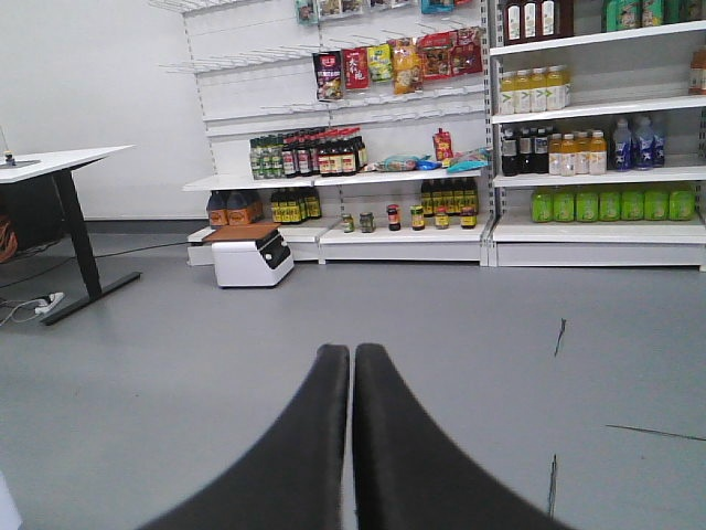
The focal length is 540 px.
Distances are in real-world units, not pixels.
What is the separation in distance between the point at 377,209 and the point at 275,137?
0.722 metres

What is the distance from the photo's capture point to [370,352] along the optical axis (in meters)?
0.112

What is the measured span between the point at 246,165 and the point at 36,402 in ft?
6.246

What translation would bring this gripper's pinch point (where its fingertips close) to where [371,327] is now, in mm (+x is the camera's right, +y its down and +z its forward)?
(82, 284, 2081)

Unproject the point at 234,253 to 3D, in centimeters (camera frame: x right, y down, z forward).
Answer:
(-58.9, 1.8, 275.6)

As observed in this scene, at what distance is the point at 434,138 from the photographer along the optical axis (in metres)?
2.895

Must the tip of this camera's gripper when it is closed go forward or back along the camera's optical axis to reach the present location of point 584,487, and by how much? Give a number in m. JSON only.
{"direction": "forward", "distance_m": 1.167}

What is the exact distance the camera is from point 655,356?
175.8 centimetres

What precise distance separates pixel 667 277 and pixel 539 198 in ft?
2.139

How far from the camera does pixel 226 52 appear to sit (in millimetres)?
3234

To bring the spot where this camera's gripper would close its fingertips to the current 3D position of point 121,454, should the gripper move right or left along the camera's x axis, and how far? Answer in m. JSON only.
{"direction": "left", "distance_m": 0.679}

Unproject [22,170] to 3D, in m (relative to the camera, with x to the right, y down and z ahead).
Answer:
(-1.465, -0.356, 2.458)

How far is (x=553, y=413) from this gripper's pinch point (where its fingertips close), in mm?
1603

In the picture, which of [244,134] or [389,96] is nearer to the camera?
[389,96]

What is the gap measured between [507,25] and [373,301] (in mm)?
1342

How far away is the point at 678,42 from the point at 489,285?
1337 millimetres

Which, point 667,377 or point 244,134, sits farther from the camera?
point 244,134

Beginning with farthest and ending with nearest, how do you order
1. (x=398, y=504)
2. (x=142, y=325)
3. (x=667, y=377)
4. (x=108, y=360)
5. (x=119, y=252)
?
1. (x=119, y=252)
2. (x=142, y=325)
3. (x=108, y=360)
4. (x=667, y=377)
5. (x=398, y=504)

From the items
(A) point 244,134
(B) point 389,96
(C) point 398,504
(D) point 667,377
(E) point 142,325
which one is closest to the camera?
(C) point 398,504

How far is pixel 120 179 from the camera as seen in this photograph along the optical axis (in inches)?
156.06

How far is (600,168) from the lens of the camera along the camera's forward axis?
7.855 ft

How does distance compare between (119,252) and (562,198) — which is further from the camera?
(119,252)

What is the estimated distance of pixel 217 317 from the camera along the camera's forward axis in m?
2.500

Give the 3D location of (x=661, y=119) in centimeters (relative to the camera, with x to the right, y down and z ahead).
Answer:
(141.6, -59.5, 250.5)

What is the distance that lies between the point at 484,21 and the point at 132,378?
224.8cm

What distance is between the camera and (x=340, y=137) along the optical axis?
2.906 m

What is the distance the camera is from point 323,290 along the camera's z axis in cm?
262.9
